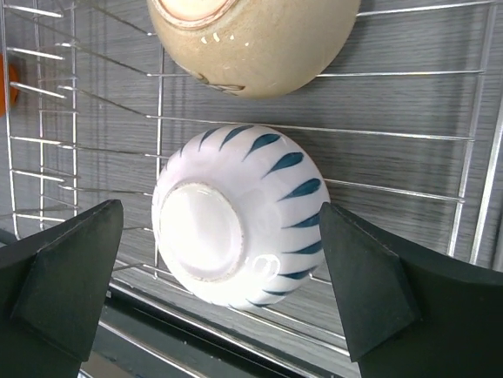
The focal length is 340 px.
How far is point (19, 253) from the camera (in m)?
0.083
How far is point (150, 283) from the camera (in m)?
0.320
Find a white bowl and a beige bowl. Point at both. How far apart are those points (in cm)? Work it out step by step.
White bowl: pixel (240, 194), depth ~ 16.4 cm
Beige bowl: pixel (254, 27), depth ~ 14.6 cm
Offset in the image plane ~ 7.3 cm
Depth offset = 16.4 - 14.6 = 1.8 cm
Distance = sqrt(offset in the image plane**2 + depth offset**2) = sqrt(7.3**2 + 1.8**2) = 7.5 cm
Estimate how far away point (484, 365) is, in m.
0.060
